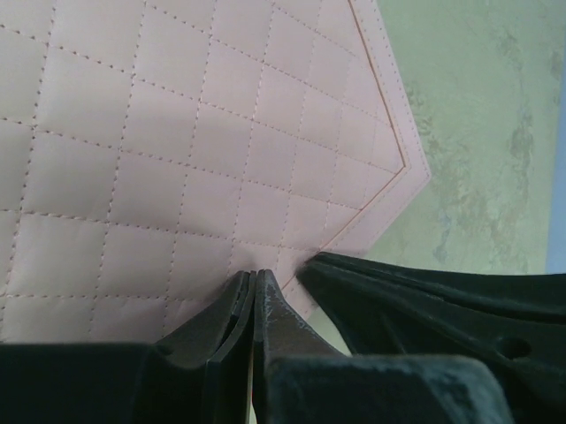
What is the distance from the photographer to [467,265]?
0.484 m

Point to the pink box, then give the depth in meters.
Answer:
(114,159), 0.116 meters

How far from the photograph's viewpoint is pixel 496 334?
11.9cm

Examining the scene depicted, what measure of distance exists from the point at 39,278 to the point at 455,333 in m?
0.127

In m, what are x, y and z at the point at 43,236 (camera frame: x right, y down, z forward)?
(-0.068, 0.007, 0.105)

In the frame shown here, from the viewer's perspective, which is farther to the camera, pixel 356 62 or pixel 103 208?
pixel 356 62

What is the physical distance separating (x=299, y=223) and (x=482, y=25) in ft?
1.487

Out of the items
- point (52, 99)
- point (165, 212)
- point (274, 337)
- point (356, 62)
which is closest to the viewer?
point (274, 337)

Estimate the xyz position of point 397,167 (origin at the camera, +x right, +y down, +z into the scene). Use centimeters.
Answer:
(6.1, -2.4, 20.5)

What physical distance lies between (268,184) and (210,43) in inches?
2.18

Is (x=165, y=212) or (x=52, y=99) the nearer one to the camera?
(x=52, y=99)

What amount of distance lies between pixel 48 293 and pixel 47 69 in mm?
63

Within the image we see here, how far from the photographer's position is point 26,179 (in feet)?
0.334

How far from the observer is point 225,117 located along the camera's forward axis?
0.453 ft

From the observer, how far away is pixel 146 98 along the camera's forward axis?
12.1cm

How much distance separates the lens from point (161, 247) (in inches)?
4.99

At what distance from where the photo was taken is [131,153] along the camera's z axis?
0.119 metres

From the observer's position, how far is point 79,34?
0.353 feet
